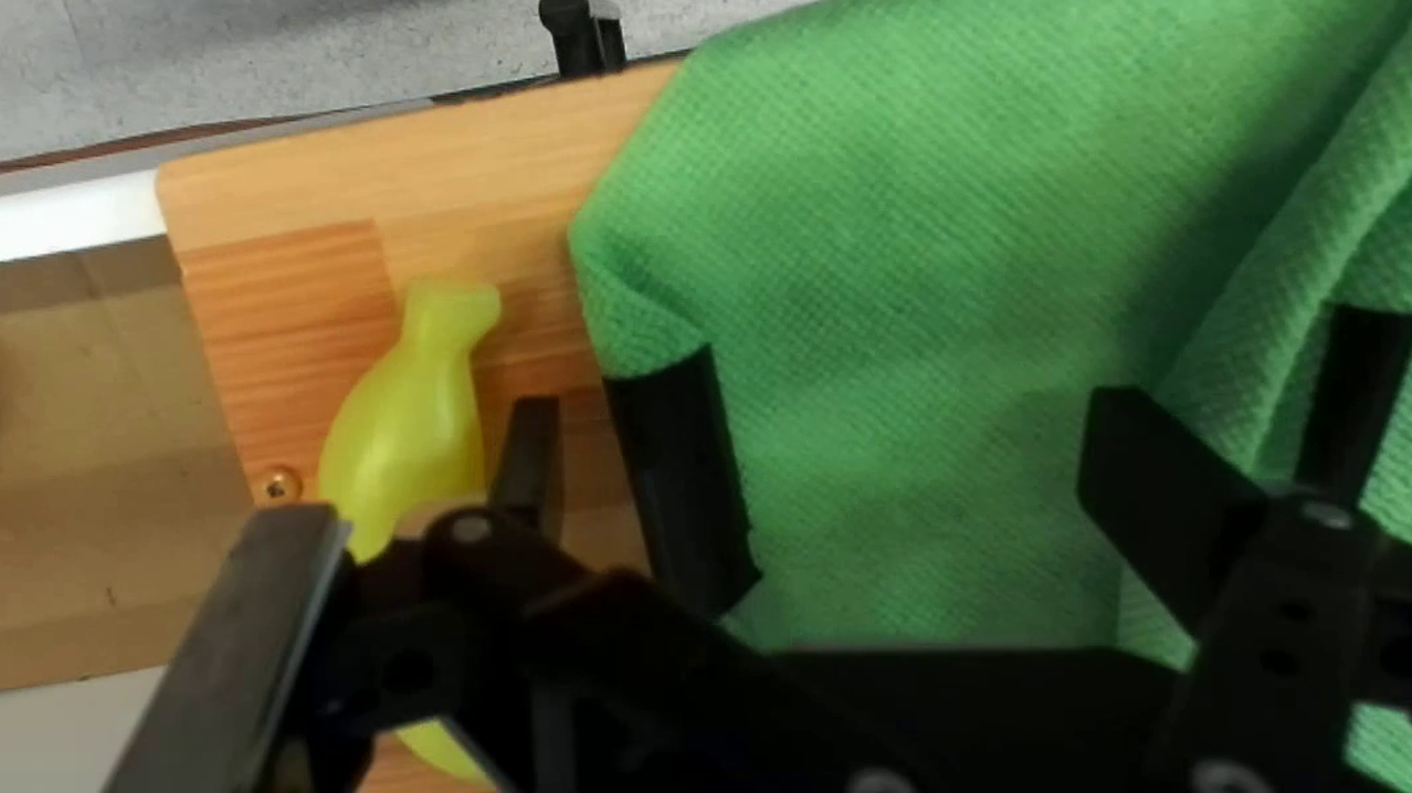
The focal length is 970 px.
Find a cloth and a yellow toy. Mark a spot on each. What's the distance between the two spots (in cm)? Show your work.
Cloth: pixel (941, 213), depth ≈ 16.3 cm
Yellow toy: pixel (416, 413), depth ≈ 15.9 cm
Difference in the image plane ≈ 9.4 cm
Depth difference = 16.3 - 15.9 = 0.4 cm
Straight-line distance = √(difference in the image plane² + depth difference²) = √(9.4² + 0.4²) = 9.4 cm
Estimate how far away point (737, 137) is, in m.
0.16
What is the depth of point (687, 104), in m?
0.16
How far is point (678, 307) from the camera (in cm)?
16.9
